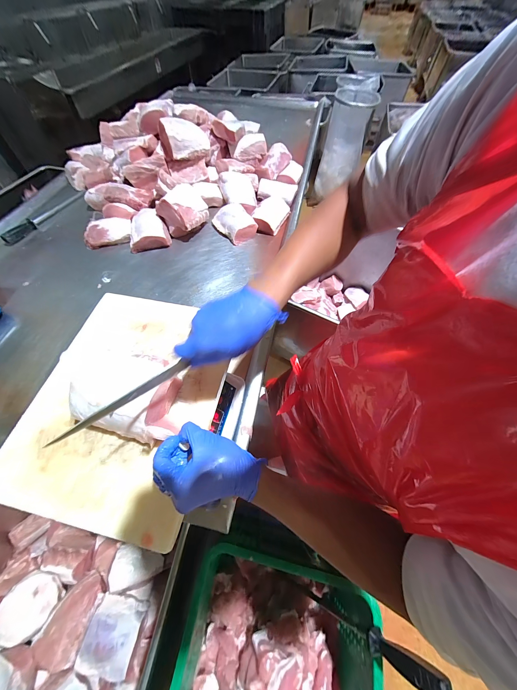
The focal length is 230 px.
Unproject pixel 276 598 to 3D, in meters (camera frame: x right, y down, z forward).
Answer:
(0.047, 0.671, 0.610)

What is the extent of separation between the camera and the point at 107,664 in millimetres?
553

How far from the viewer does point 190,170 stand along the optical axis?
3.179 feet

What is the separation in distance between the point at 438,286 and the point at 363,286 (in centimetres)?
139.1

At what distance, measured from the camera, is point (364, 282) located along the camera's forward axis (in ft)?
4.568

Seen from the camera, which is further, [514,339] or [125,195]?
[125,195]

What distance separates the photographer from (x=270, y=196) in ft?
3.153

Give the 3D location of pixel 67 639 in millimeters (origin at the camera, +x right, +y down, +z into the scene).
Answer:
(-473, 728, 569)

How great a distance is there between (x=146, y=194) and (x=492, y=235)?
1.116 m

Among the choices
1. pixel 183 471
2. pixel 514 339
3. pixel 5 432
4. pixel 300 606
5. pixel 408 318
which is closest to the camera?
pixel 514 339

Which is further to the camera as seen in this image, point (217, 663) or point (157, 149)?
point (157, 149)

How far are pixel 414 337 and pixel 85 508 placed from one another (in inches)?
17.60

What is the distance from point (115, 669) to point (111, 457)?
2.143 feet

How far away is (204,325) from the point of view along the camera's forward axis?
0.909ft

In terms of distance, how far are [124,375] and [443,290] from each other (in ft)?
1.292

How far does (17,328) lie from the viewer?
0.722 metres

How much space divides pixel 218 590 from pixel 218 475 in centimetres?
59.4

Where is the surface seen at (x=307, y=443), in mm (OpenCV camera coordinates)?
(82, 166, 388)

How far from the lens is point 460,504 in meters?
0.134

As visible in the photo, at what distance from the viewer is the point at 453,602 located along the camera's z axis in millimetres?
188

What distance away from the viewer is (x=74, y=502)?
317 mm

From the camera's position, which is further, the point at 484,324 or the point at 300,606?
the point at 300,606

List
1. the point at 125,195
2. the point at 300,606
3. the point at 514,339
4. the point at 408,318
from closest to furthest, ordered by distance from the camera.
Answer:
the point at 514,339
the point at 408,318
the point at 300,606
the point at 125,195
